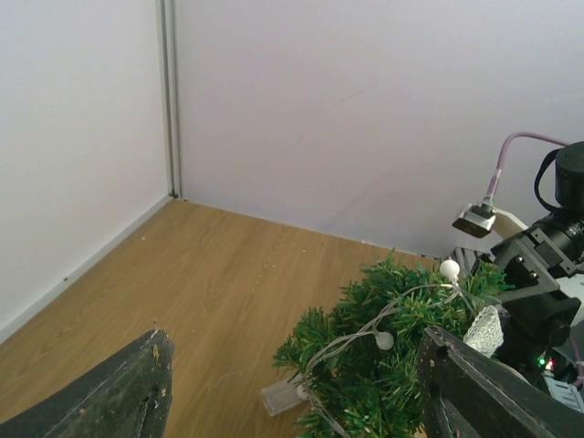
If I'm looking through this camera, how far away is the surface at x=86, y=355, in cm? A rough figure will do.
50
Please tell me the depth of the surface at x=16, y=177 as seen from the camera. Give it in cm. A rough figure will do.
50
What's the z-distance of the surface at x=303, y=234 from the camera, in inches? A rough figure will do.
33
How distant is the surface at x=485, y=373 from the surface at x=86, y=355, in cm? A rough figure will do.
56
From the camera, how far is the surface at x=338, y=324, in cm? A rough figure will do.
35
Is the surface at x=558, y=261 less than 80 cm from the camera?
Yes.
